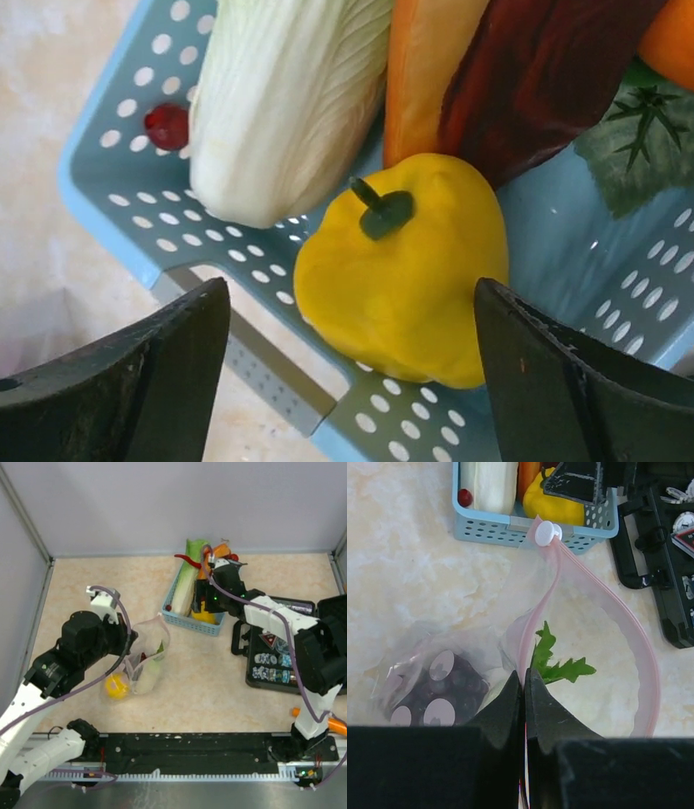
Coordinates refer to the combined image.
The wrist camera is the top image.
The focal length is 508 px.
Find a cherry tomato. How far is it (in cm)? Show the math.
Pixel: (167, 127)
Edges: (165, 103), (165, 150)
Apparent size = 150 - 103 = 47 px
Real size ≈ 2.0 cm
Depth = focal length · real size / apparent size = 508 · 2.0 / 47 = 21.6 cm
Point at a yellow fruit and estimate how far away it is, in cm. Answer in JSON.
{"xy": [408, 267], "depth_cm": 16.1}
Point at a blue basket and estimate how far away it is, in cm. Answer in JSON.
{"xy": [617, 296], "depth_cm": 19.2}
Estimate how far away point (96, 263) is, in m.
0.302
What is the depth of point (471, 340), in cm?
17.0
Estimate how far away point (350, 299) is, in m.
0.169
